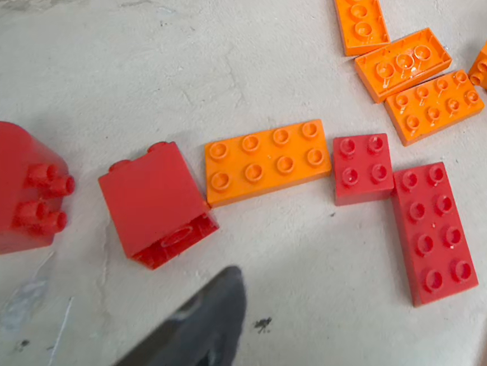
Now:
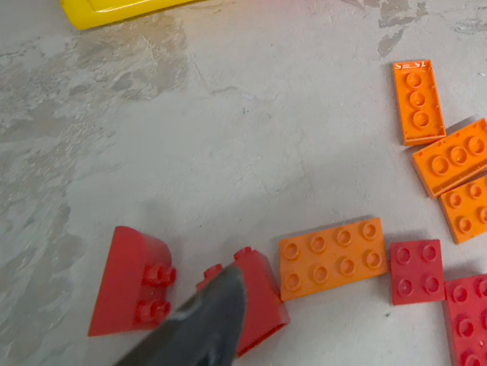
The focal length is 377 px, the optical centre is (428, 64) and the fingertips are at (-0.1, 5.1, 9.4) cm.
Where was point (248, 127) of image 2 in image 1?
[167, 39]
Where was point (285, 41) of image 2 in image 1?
out of view
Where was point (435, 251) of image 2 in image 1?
[382, 143]
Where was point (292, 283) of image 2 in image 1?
[220, 183]
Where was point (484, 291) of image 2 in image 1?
[435, 176]
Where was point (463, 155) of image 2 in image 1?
[409, 61]
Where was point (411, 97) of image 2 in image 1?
[352, 10]
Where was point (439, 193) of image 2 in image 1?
[385, 96]
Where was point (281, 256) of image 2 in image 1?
[208, 159]
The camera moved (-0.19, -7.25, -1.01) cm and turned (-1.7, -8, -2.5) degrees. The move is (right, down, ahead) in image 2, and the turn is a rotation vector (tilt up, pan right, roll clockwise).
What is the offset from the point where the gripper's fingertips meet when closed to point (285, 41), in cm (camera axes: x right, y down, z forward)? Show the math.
Match in image 1: out of view, so can't triangulate
Estimated depth ≈ 31.6 cm
Right of the camera = (x - centre x) * depth / focal length = (285 - 428) * 31.6 / 377 = -12.0 cm
Down from the camera = (y - centre y) * depth / focal length = (41 - 64) * 31.6 / 377 = -1.9 cm
Offset = (right, down, depth) - fingertips = (-12.0, -1.9, 31.6) - (-0.1, 5.1, 9.4) = (-11.9, -7.0, 22.2) cm
Is that point where the fingertips would close? no
